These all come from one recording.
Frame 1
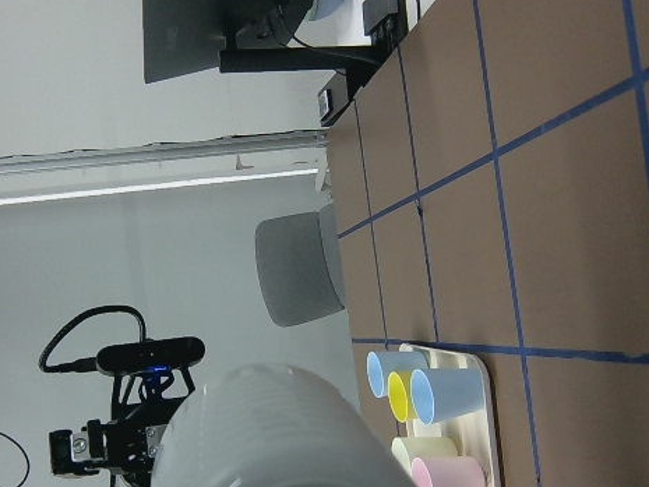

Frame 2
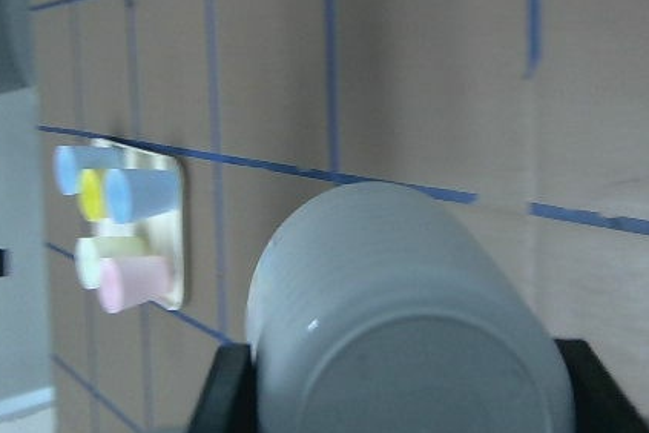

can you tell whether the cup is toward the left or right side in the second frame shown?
Left
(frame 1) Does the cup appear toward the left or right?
Right
